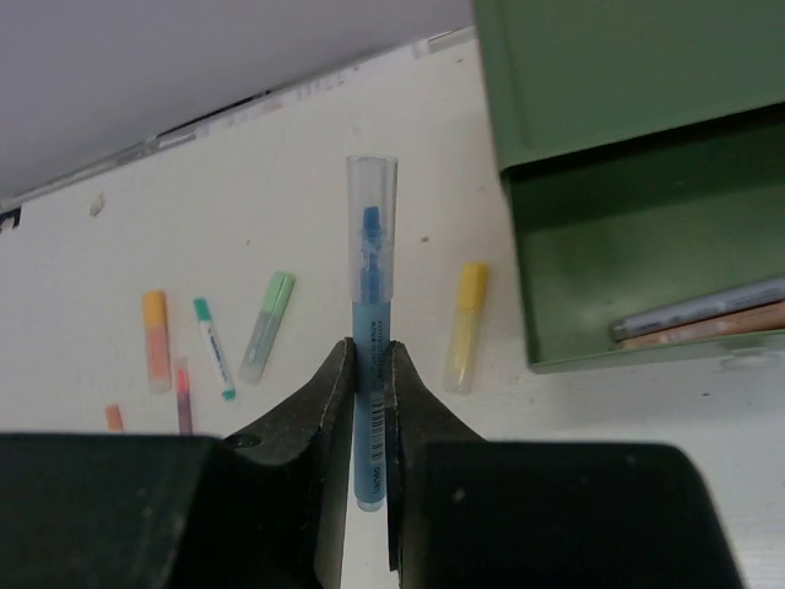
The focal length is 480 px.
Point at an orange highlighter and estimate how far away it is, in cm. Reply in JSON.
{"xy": [153, 301], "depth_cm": 54.8}
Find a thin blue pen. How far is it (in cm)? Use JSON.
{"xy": [372, 174], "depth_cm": 12.6}
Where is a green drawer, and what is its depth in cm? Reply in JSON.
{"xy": [644, 190], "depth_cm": 26.7}
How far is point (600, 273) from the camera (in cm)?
26.4
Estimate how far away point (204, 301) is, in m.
0.541
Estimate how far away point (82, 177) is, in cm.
68.4
